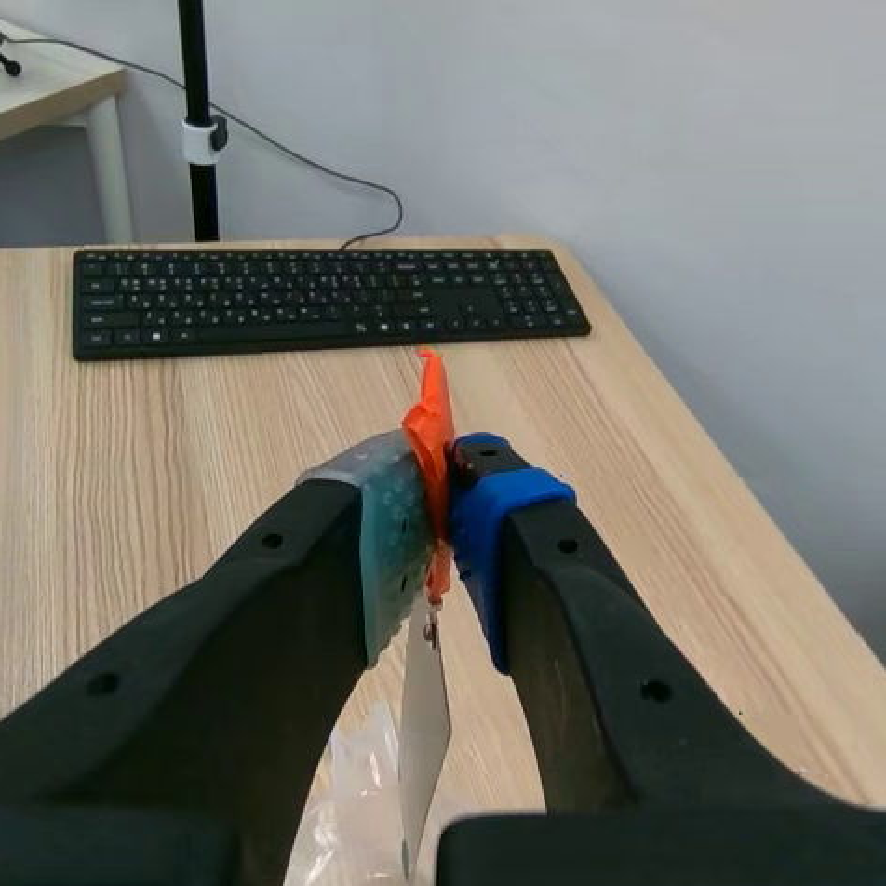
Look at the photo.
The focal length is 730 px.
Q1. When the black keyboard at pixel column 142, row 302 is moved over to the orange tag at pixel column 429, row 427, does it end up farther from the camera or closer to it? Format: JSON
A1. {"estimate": "closer"}

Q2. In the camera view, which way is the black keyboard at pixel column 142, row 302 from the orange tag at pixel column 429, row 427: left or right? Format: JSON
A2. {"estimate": "left"}

